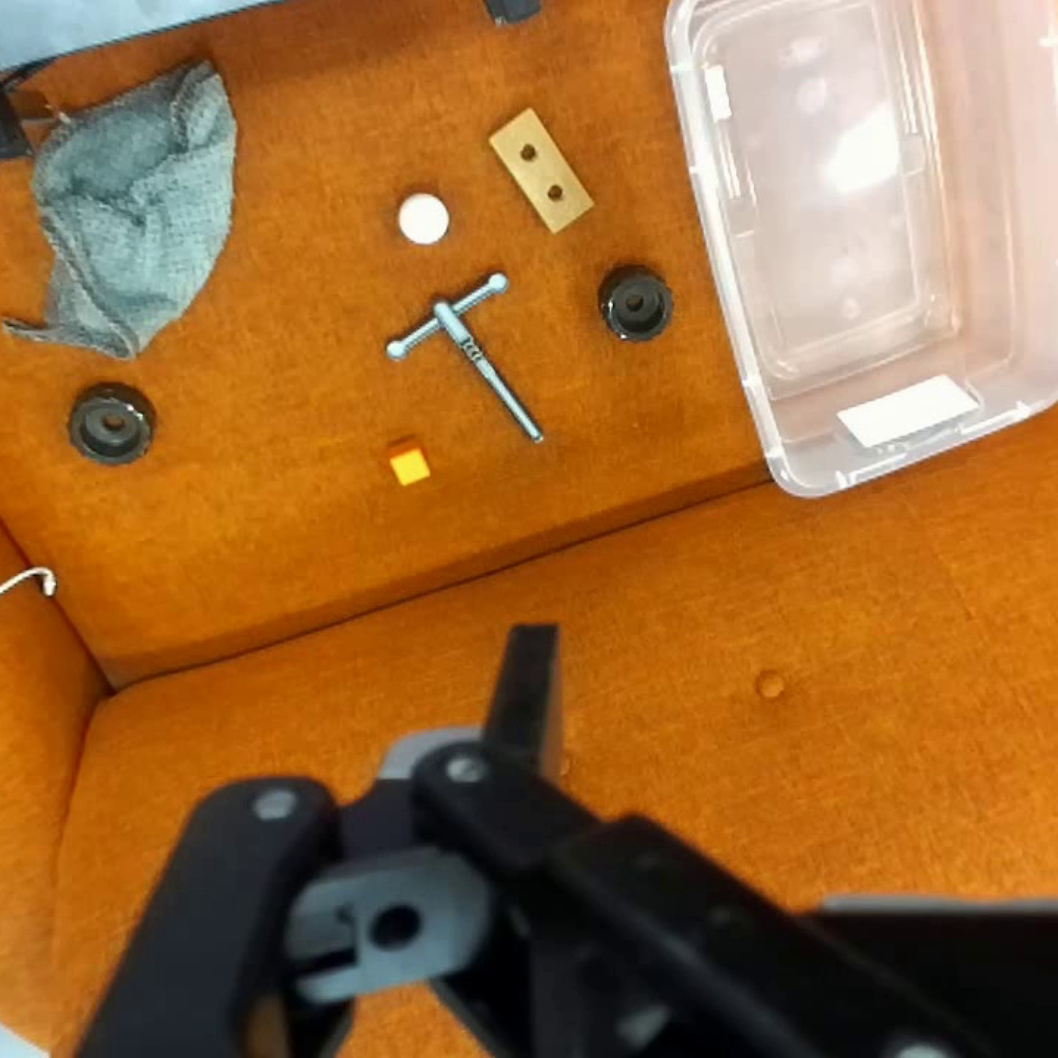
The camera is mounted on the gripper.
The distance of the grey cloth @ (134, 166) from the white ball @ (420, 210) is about 0.19 m.
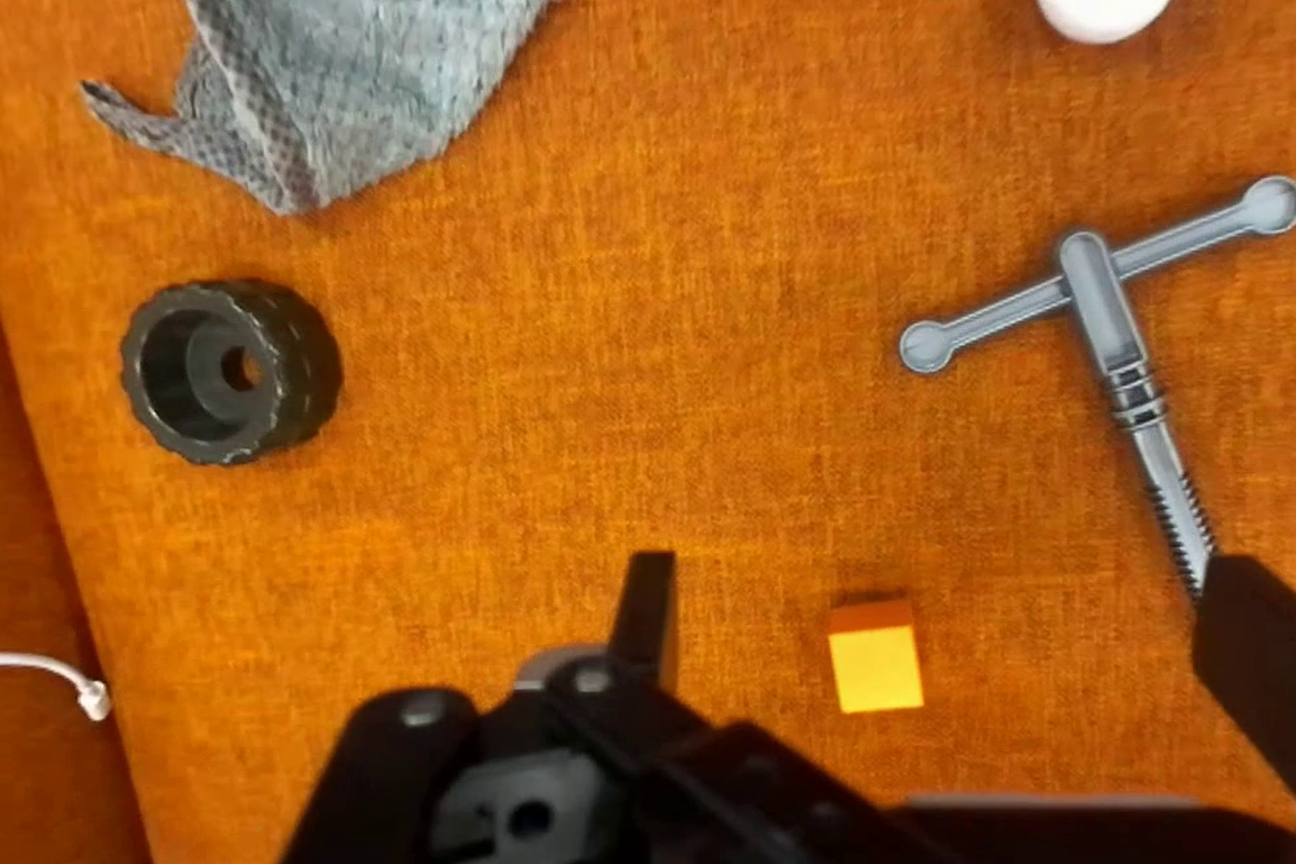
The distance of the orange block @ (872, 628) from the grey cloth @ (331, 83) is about 0.22 m.
